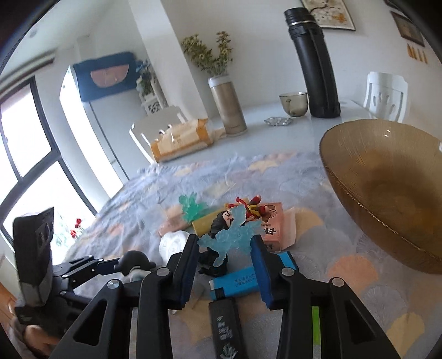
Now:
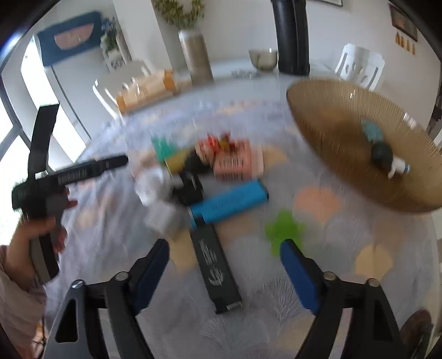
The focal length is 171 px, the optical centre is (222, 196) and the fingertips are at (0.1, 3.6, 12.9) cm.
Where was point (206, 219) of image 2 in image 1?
[227, 293]
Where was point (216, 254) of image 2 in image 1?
[231, 331]
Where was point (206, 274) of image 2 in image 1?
[219, 350]
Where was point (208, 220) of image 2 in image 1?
[229, 294]
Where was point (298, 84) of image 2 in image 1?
[331, 130]
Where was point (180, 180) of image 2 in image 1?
[204, 247]
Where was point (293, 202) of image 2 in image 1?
[325, 275]
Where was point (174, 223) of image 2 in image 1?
[193, 293]
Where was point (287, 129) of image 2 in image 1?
[323, 185]
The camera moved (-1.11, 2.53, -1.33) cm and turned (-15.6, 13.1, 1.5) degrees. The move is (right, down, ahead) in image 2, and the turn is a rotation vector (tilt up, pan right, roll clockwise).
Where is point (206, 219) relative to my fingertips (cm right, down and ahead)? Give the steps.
In image 1: (227, 293)
Lens distortion: too large to triangulate
Depth ~ 16.2 cm
Right of the camera = (x - centre x) * depth / focal length = (206 - 222) * 16.2 / 171 = -1.5 cm
Down from the camera = (y - centre y) * depth / focal length = (219 - 196) * 16.2 / 171 = 2.2 cm
Offset = (right, down, depth) - fingertips = (-1.5, 2.2, 16.2) - (0.1, 3.6, 12.9) = (-1.6, -1.4, 3.3) cm
Would closing now pinch that exact spot? no
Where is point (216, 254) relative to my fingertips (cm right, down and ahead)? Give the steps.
In image 1: (231, 331)
Lens distortion: too large to triangulate
Depth ~ 14.0 cm
Right of the camera ~ -0.6 cm
Down from the camera ~ 5.0 cm
Offset = (right, down, depth) - fingertips = (-0.6, 5.0, 14.0) - (0.1, 3.6, 12.9) = (-0.7, 1.4, 1.1) cm
Would closing now pinch that exact spot? maybe
